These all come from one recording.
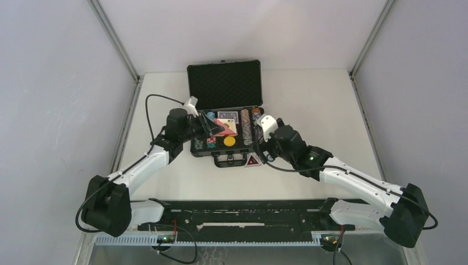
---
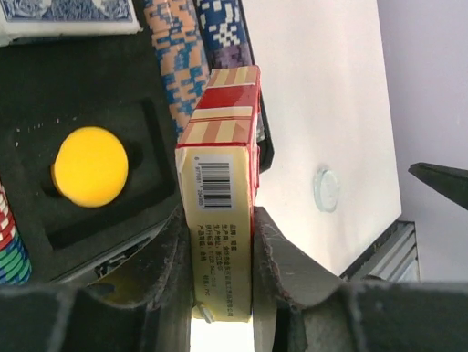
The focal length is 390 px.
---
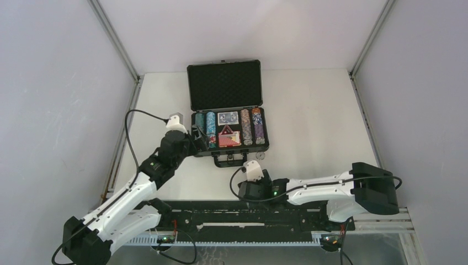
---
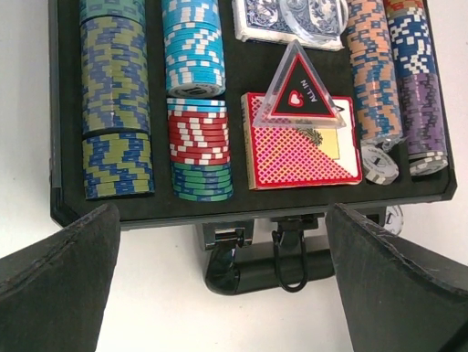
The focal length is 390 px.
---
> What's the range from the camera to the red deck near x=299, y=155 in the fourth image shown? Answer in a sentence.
The camera is 27.6 centimeters from the red deck near x=299, y=155 in the fourth image shown.
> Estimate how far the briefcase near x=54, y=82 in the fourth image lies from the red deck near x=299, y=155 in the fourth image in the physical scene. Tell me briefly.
About 16.3 centimeters, straight-line.
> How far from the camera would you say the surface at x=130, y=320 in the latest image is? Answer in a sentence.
I'd estimate 27.0 centimeters.
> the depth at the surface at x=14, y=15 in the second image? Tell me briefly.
17.7 centimeters or so.
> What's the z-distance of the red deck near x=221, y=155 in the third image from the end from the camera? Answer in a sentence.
It's about 10.6 centimeters away.
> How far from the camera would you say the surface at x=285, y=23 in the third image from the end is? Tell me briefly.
Close to 47.1 centimeters.
